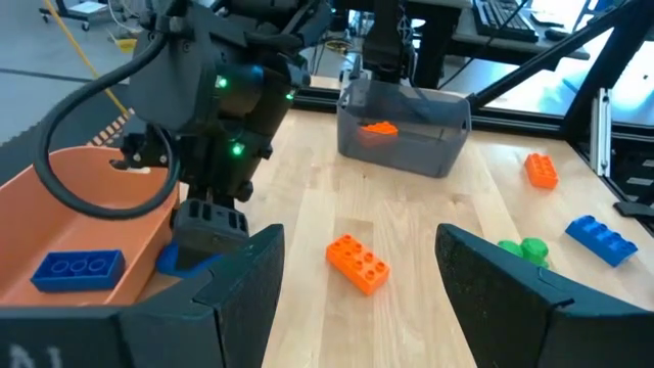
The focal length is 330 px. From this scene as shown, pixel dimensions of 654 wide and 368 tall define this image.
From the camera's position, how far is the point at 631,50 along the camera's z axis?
0.520m

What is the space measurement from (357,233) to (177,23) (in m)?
0.287

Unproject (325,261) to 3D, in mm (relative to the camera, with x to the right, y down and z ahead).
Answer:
(-5, 81, 365)

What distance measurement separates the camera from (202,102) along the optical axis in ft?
0.620

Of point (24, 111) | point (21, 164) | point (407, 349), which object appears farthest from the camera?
point (24, 111)

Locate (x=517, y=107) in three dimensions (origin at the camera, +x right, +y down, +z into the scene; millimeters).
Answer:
(397, -169, 695)

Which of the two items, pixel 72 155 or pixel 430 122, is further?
pixel 430 122

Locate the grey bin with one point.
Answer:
(410, 138)

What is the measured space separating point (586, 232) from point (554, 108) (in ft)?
1.335

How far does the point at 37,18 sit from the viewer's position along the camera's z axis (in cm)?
369.3

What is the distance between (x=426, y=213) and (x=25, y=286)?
439 millimetres

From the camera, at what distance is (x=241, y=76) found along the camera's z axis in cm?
20.7

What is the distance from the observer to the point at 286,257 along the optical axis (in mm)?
364

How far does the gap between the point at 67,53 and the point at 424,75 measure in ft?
11.485

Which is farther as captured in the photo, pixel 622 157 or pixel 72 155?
pixel 622 157

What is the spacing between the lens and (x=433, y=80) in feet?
3.299

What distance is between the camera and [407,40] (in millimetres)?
549

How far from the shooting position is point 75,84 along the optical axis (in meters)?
2.577
